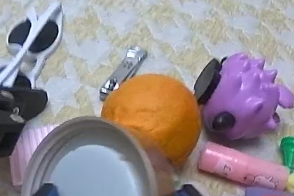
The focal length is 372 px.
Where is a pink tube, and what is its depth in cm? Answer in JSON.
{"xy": [242, 168], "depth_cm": 19.9}
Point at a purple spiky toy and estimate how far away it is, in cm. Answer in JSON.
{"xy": [247, 95], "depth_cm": 19.8}
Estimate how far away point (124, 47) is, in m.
0.279
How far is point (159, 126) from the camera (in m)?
0.175
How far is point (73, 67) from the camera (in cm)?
26.5
